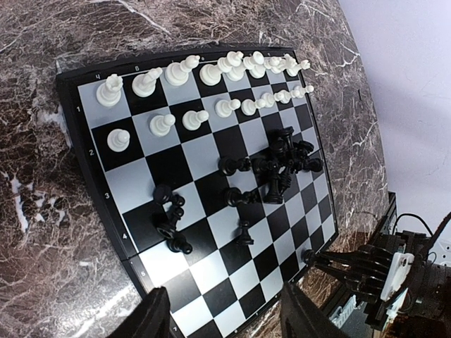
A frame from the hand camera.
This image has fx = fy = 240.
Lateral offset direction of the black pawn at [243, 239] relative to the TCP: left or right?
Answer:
Right.
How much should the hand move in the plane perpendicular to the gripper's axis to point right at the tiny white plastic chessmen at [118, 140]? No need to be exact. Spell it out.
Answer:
Left: seven centimetres / up: four centimetres.
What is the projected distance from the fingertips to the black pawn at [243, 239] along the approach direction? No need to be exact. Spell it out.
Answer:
Ten centimetres.
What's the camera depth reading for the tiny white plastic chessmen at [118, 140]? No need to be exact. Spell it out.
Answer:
Fifteen centimetres.
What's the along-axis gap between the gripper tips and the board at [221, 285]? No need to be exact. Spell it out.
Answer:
Eight centimetres.
